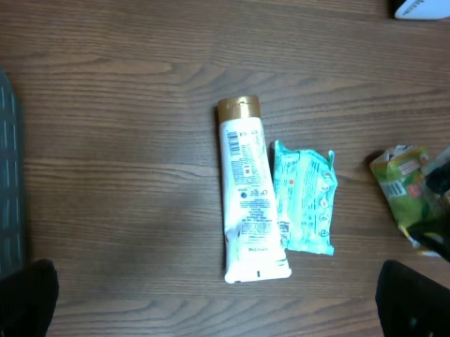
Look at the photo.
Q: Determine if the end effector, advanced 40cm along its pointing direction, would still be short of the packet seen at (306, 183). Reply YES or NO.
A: NO
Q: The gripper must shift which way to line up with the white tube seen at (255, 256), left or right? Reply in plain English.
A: Looks like right.
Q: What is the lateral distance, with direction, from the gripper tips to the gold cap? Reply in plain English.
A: Roughly 3cm right for the gold cap.
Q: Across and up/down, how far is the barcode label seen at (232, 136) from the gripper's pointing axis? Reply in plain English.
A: Shift 2cm right and 4cm down.
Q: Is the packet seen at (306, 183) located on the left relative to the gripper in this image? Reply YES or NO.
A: NO
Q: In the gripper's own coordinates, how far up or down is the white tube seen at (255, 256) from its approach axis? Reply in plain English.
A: Move the gripper 16cm down.
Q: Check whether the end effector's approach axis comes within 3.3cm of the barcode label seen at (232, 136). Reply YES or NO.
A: NO
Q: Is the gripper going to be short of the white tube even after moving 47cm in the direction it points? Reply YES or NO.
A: NO
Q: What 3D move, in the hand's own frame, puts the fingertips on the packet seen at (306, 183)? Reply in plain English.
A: You'd move 11cm right, 10cm down and 24cm forward.
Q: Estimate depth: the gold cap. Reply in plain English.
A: Close to 33cm.
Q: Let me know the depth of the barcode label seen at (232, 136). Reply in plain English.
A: Approximately 33cm.
